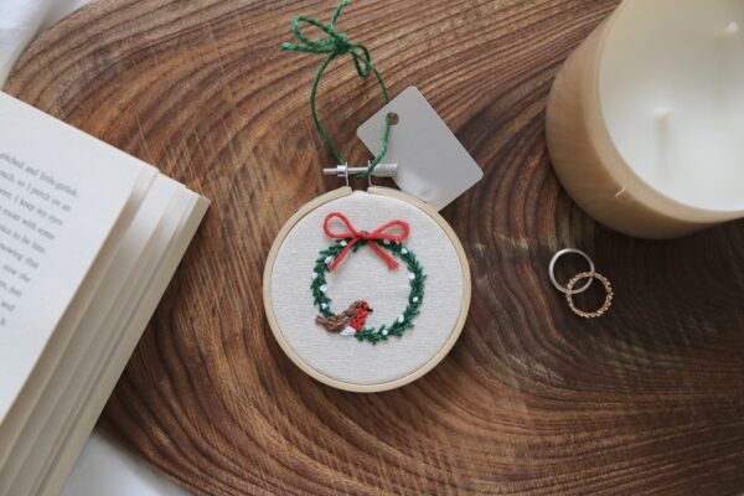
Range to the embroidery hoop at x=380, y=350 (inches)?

13.8 in, roughly.

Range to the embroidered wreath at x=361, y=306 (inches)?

13.8 in, roughly.

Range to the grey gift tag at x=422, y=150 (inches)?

14.2 in, roughly.

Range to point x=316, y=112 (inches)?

14.5 in, roughly.

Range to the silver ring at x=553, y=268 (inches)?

14.3 in, roughly.

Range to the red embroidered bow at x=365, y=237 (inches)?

13.8 in, roughly.

